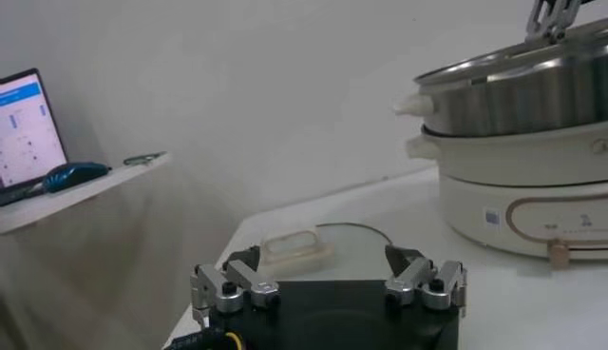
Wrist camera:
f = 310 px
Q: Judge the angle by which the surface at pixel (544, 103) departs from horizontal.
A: 89 degrees
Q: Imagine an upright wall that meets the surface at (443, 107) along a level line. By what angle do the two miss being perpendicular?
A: 87 degrees
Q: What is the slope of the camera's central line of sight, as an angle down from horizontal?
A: 14 degrees
